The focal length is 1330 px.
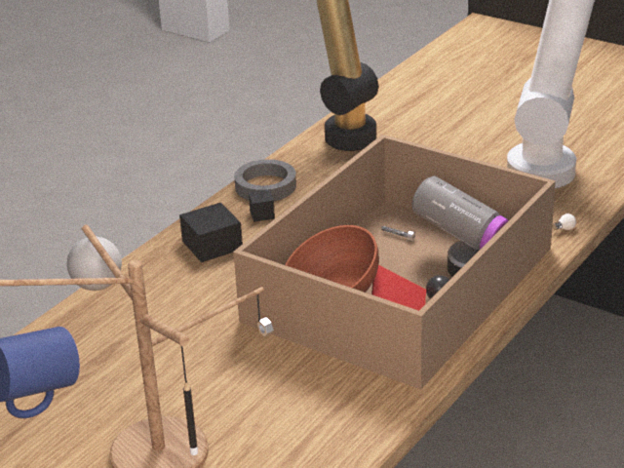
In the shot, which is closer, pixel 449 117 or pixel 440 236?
pixel 440 236

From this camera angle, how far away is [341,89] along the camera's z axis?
7.470 ft

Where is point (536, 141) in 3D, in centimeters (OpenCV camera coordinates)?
(36.4, -14.9, 216.0)

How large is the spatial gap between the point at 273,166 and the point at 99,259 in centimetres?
70.1

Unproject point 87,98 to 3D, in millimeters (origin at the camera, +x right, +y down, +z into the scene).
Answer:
(-678, -407, 4025)

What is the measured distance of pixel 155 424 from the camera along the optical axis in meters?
1.643

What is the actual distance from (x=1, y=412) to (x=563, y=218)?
90.0cm

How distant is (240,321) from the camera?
1.914 metres

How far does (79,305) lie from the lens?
6.453ft

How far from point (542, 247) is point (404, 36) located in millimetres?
2403

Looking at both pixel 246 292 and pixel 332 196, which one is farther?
pixel 332 196

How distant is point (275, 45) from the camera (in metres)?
4.305

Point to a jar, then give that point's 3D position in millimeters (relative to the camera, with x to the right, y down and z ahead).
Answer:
[456, 213], at (212, -31, 1952)

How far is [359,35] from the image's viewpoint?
434.5 centimetres

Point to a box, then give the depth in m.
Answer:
(211,231), 2.033 m

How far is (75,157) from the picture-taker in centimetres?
371.3

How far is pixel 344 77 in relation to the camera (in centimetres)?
228.1

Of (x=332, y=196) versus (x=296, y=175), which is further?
(x=296, y=175)

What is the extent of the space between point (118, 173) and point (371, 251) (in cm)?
184.4
